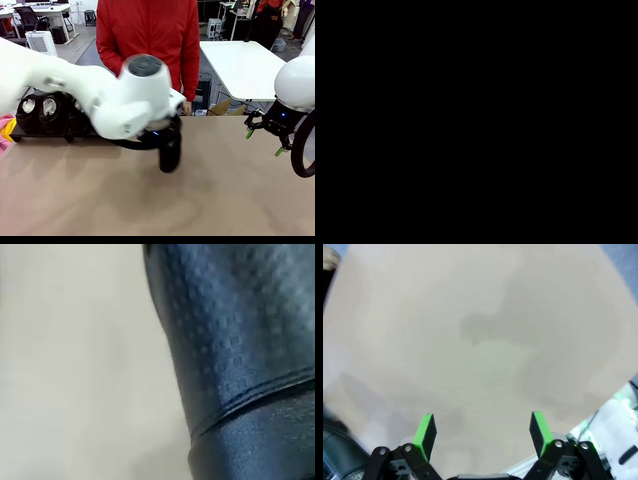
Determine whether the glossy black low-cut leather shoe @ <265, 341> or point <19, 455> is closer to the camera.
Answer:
Closer: the glossy black low-cut leather shoe @ <265, 341>
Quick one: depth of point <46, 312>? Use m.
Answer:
The camera is 0.28 m from point <46, 312>.
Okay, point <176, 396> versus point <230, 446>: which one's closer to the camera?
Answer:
Point <230, 446>.
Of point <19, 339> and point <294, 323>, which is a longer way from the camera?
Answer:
That's point <19, 339>.
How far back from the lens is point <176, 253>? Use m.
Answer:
The camera is 0.11 m from point <176, 253>.
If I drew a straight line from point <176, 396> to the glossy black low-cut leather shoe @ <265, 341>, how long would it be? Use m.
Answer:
0.19 m or so.
